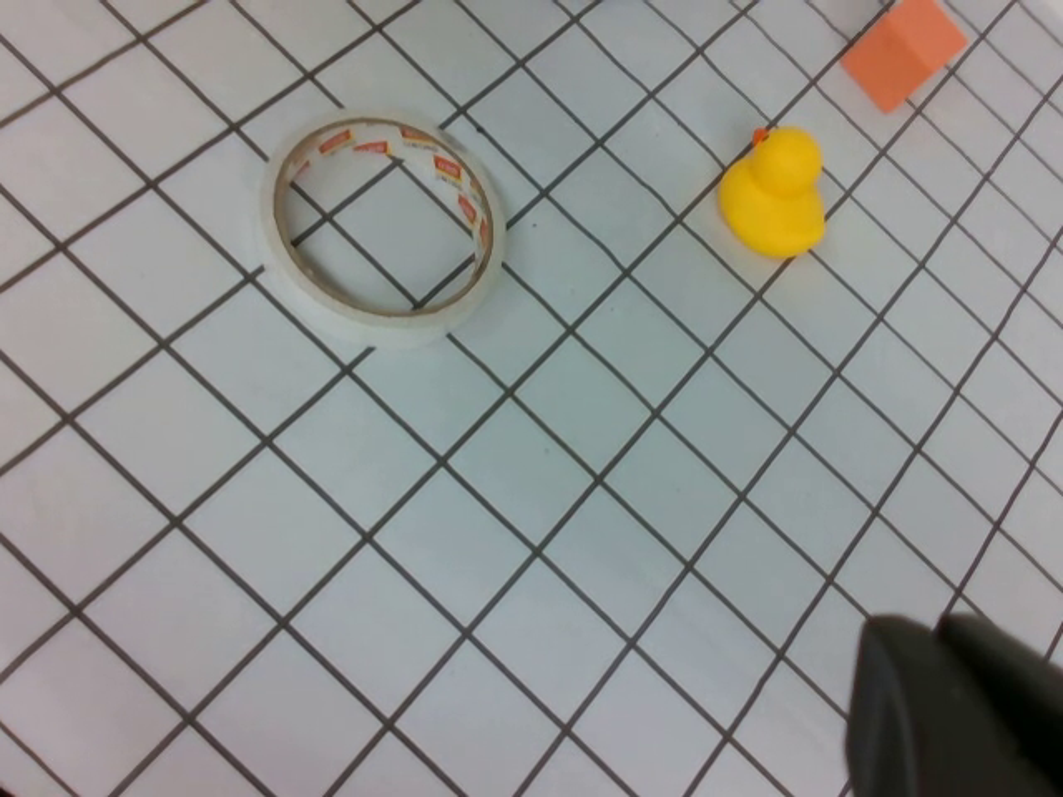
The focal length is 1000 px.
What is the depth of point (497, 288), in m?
0.40
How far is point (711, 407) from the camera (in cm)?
41.1
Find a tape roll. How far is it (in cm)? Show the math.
Pixel: (382, 223)
Endpoints: (256, 229), (504, 229)
Span in pixels = 504 - 256 = 248 px
Actual span: about 9.2 cm
Depth = focal length * actual span / span in pixels = 1000 * 9.2 / 248 = 37.1 cm
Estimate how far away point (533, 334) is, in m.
0.39
